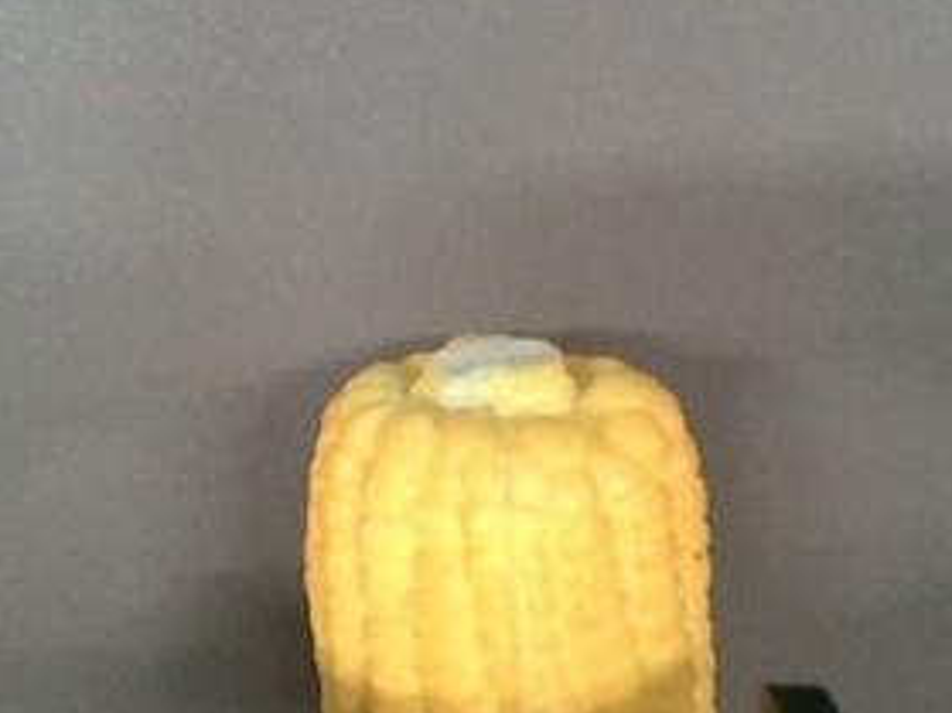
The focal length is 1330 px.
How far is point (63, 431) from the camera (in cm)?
19.6
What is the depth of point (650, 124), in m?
0.19
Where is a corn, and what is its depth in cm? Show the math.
Pixel: (510, 533)
Edges: (323, 702), (712, 687)
Span in the image = sqrt((712 - 323)^2 + (702 - 687)^2) = 389 px
True span ≈ 4.7 cm
Depth = focal length * true span / span in the image = 1330 * 4.7 / 389 = 16.1 cm
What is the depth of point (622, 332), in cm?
19.1
